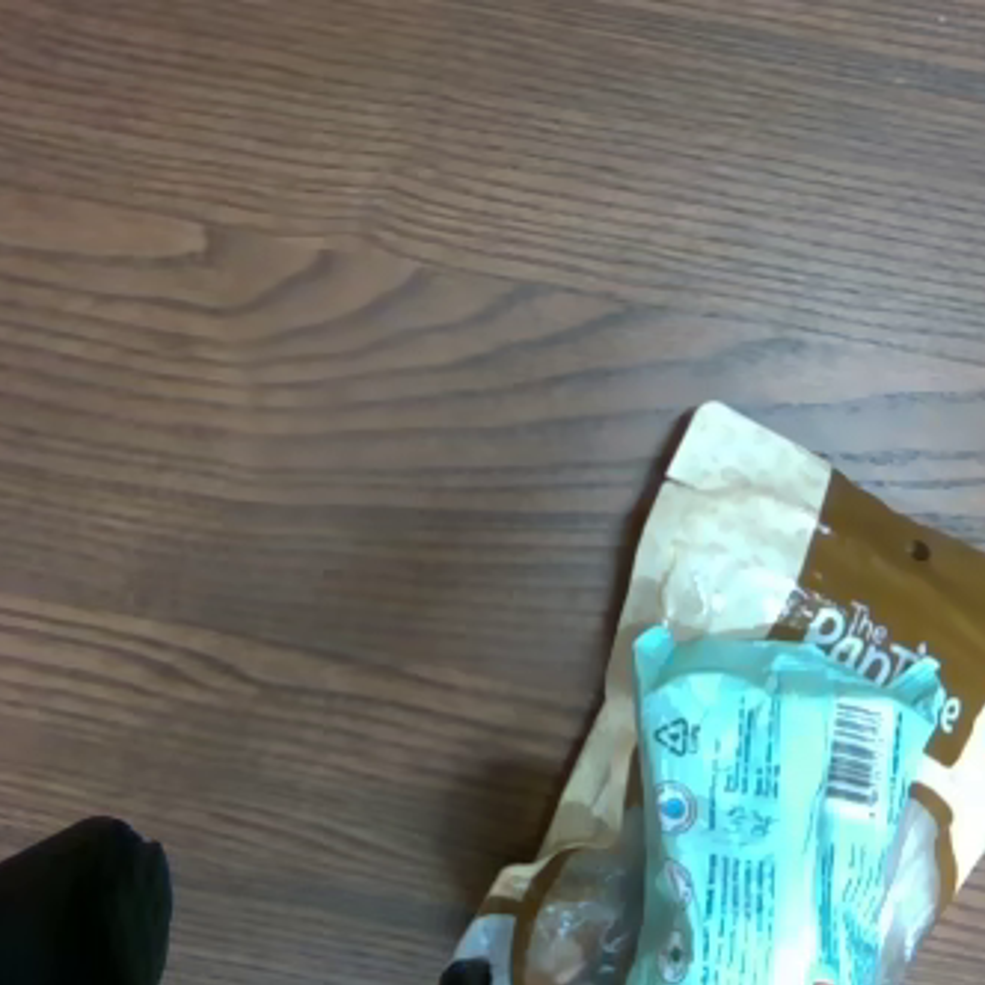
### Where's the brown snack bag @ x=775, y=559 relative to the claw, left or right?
Confirmed: right.

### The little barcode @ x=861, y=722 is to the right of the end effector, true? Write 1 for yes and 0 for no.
1

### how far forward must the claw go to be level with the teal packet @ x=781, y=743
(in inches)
Something like 4.9 inches.

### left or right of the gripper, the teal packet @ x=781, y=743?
Right, judging by the image.

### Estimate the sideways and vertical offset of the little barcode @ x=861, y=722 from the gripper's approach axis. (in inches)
Aligning the claw with the little barcode @ x=861, y=722 in the end effector's frame takes 2.5 inches to the right and 3.1 inches down.

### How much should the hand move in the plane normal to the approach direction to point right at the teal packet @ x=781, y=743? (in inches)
To center the teal packet @ x=781, y=743 on the tool axis, the gripper moves 1.7 inches to the right and 3.2 inches down.

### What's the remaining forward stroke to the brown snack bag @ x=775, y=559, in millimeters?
Roughly 162 millimeters.

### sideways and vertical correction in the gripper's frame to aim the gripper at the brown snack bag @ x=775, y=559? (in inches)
Shift 1.7 inches to the right and 1.9 inches down.

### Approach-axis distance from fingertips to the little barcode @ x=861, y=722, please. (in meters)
Looks like 0.128 meters.

